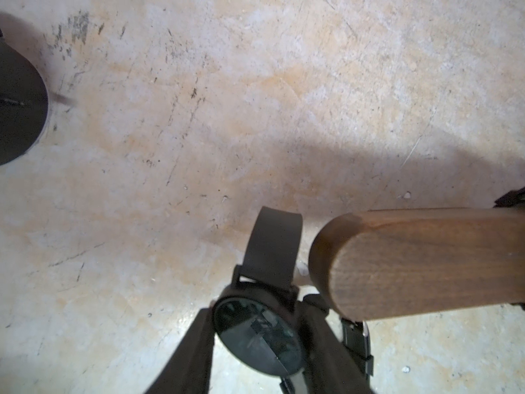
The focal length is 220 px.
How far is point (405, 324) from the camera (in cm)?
19.7
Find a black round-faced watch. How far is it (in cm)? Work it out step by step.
Location: (256, 319)
Edges: (221, 293), (297, 291)
Apparent size = √((297 − 221)² + (293 − 291)²) = 76 px
True size ≈ 3.1 cm
Depth = focal length × true size / apparent size = 220 × 3.1 / 76 = 9.0 cm
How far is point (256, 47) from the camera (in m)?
0.193
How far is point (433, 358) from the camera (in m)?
0.198
